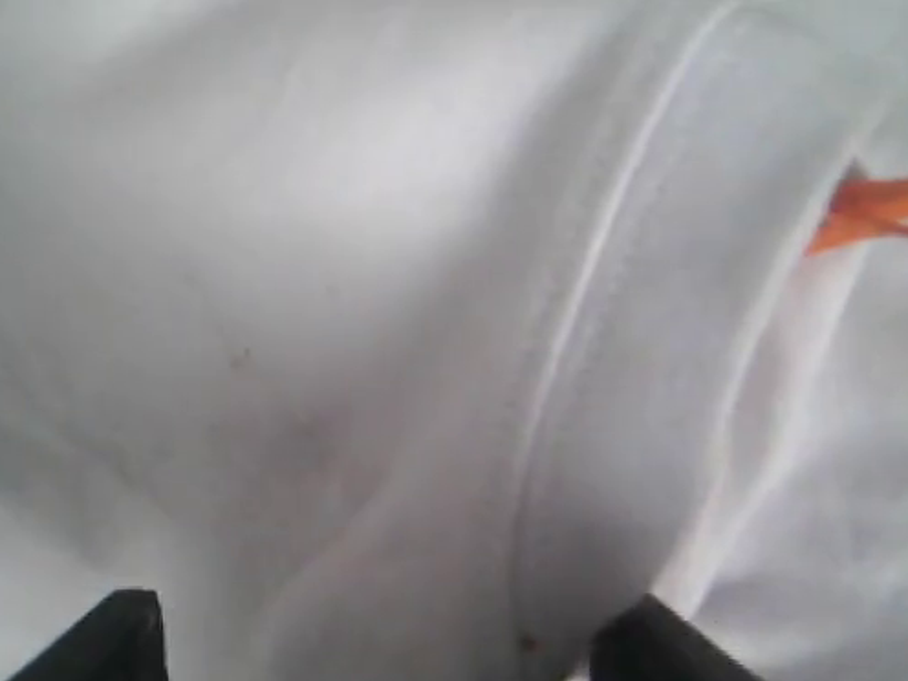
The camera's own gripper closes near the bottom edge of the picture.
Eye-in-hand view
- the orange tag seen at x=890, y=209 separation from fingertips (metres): 0.088
